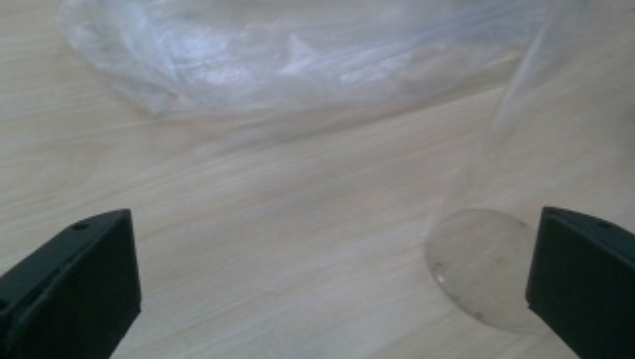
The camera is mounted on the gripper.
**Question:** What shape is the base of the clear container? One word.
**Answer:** Round

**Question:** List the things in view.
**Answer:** Crumpled clear plastic, a clear container, two dark gripper fingers and a wood-grain surface.

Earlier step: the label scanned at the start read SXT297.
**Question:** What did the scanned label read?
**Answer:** It read SXT297.

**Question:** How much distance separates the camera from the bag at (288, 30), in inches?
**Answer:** ~11.9 inches.

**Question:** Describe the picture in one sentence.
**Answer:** A gripper's two dark fingers are over a light wood-grain surface with a clear container and some crumpled clear plastic on it.

